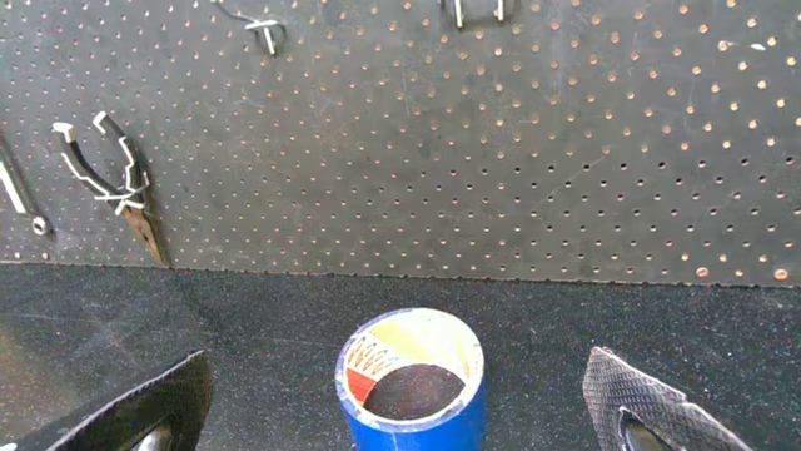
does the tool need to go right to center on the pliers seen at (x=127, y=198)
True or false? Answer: false
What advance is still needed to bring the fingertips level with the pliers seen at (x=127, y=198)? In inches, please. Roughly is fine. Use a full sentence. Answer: Measured along the approach axis, the fingertips are short of the pliers seen at (x=127, y=198) by 12 in.
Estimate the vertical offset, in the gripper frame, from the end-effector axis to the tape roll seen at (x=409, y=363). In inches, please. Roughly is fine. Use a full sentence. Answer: The gripper's vertical error to the tape roll seen at (x=409, y=363), expressed in its own frame, is 6 in down.
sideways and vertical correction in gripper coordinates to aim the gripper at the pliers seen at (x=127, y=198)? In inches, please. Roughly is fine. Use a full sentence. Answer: To center the pliers seen at (x=127, y=198) on the tool axis, the gripper moves 11 in left and 4 in down.
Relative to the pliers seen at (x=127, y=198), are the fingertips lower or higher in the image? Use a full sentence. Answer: In the image, the fingertips appear lower than the pliers seen at (x=127, y=198).
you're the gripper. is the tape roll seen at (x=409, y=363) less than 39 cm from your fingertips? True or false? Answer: true
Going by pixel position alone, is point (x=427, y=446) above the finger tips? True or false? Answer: False.
